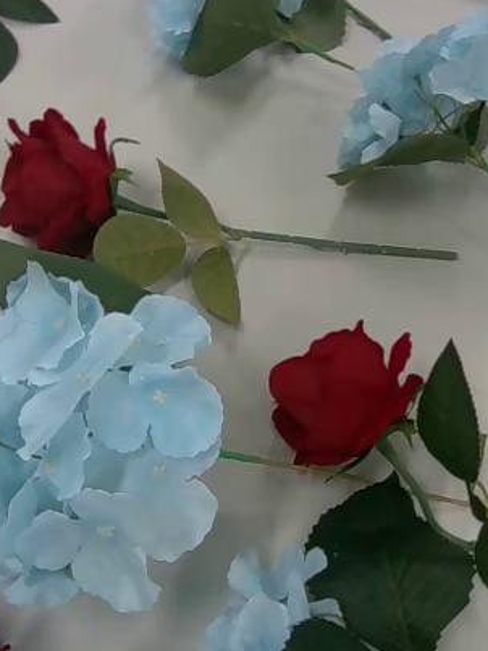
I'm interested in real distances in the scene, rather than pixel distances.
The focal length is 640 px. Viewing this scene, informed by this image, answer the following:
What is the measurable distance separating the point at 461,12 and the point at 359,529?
564 millimetres

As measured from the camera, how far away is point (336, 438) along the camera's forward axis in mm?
322

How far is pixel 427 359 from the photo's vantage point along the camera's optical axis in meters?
0.418

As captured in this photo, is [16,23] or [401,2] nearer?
[16,23]

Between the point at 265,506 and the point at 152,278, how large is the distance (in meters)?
0.151

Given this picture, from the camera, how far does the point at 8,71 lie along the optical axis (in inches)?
18.95

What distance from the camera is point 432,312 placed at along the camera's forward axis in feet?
1.444

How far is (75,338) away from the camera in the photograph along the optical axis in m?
0.258

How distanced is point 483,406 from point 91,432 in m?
0.271

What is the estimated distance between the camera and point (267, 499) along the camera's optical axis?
0.347m

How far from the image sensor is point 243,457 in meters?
0.352

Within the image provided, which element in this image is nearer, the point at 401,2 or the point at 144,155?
the point at 144,155

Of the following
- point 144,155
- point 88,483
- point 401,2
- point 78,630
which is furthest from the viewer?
point 401,2

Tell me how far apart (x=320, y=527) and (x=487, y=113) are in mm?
369

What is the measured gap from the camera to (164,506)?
25.3cm

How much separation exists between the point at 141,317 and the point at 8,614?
0.155 m

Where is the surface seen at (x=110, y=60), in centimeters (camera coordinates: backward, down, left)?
(-51.2, -20.4, 10.2)

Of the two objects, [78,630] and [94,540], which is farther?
[78,630]

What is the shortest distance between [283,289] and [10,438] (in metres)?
0.210

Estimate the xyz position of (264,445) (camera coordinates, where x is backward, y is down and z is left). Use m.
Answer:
(-0.364, 0.070, -0.012)

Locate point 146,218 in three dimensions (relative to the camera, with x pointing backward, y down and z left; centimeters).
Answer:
(-39.0, -6.3, 5.8)

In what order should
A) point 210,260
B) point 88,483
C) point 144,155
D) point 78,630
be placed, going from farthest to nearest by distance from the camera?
point 144,155 → point 210,260 → point 78,630 → point 88,483

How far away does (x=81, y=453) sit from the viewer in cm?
23.9
